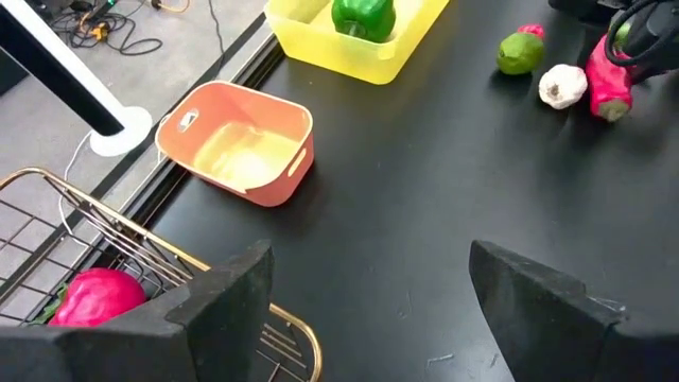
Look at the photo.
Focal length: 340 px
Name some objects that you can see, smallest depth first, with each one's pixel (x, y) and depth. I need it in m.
- pink round vegetable: [96, 296]; 0.271 m
- green lime: [519, 53]; 0.379 m
- orange plastic basket: [257, 146]; 0.400 m
- pink round vegetable: [535, 29]; 0.404 m
- yellow plastic bin: [305, 31]; 0.414 m
- white round stand: [137, 123]; 1.626 m

